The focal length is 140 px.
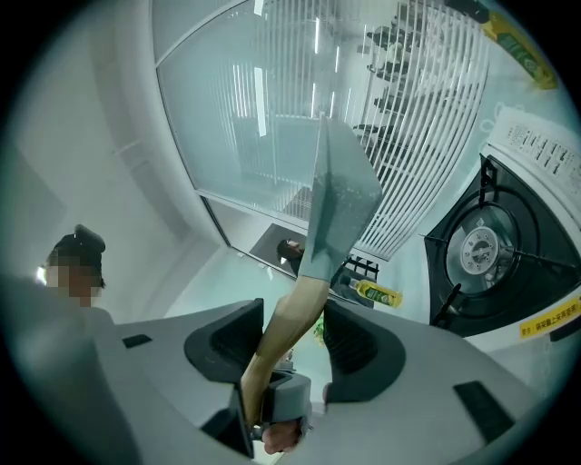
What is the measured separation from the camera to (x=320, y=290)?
101 millimetres

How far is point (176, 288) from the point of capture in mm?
1649

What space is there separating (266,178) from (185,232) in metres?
2.213

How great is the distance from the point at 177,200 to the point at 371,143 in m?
2.095

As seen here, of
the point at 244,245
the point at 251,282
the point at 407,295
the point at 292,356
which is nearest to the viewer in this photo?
the point at 407,295

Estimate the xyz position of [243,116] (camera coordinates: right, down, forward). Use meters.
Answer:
(-0.207, -0.511, 0.469)

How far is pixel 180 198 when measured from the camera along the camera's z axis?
138.1cm

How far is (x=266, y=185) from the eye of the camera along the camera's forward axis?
2.399ft

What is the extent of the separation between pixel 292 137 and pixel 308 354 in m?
1.800

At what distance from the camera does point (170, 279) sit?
5.612 ft

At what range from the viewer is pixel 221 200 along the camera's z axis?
99.9cm

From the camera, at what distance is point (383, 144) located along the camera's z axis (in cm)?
36.0

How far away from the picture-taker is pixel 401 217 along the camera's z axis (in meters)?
0.502

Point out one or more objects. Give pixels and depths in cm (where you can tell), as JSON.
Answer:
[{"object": "handle", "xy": [288, 331], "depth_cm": 9.6}, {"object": "pan", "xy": [338, 203]}, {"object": "burner", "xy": [496, 250]}]

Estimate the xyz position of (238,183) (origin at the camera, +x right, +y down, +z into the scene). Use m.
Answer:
(-0.337, -0.321, 0.807)

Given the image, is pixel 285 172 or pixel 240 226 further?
pixel 240 226

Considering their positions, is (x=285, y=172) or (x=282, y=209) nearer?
(x=285, y=172)

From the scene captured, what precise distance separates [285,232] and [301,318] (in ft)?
7.072
